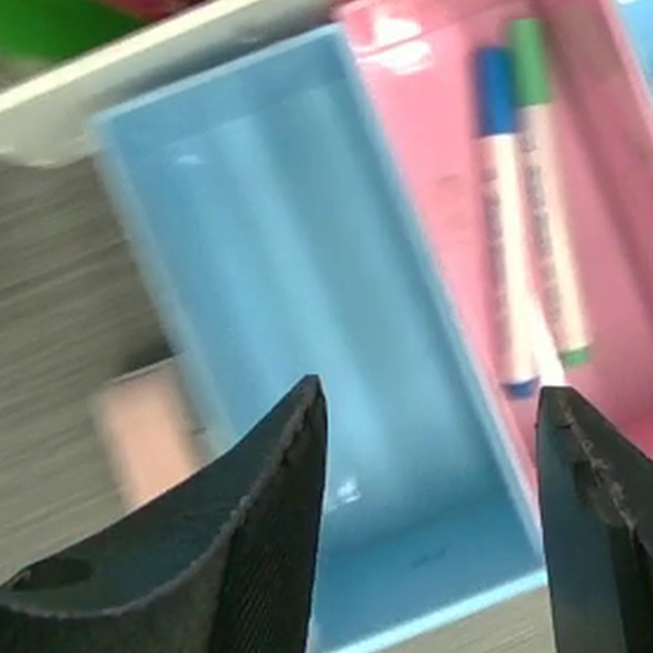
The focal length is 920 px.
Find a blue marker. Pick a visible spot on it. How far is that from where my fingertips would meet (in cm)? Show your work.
Where the fingertips would meet: pixel (440, 398), depth: about 14.9 cm
Blue marker: pixel (497, 87), depth: about 31.8 cm
Forward = object depth - fingertip depth = 31.8 - 14.9 = 16.9 cm
Right of the fingertips: about 1.6 cm
Down from the fingertips: about -8.7 cm
Straight-line distance = sqrt(forward^2 + right^2 + down^2) = sqrt(16.9^2 + 1.6^2 + (-8.7)^2) = 19.1 cm
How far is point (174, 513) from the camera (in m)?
0.091
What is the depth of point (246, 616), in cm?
8.5
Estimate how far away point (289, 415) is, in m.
0.126
